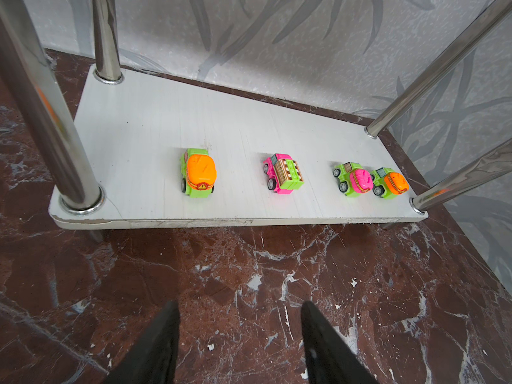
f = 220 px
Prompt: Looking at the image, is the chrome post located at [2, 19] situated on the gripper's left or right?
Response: Left, no doubt.

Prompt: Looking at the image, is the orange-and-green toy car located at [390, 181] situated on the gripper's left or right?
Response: Right, no doubt.

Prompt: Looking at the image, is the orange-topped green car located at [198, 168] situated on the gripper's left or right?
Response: Left, no doubt.

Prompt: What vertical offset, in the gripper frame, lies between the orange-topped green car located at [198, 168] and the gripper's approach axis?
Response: Offset is 19 mm up.

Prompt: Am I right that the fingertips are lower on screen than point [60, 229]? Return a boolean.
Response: True.

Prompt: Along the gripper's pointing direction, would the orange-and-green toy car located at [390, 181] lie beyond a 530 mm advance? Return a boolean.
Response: False

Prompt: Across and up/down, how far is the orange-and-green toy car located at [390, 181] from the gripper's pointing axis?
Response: The gripper should go 218 mm right and 42 mm down.

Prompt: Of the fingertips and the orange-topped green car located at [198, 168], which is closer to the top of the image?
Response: The orange-topped green car located at [198, 168] is nearer the top of the image than the fingertips.

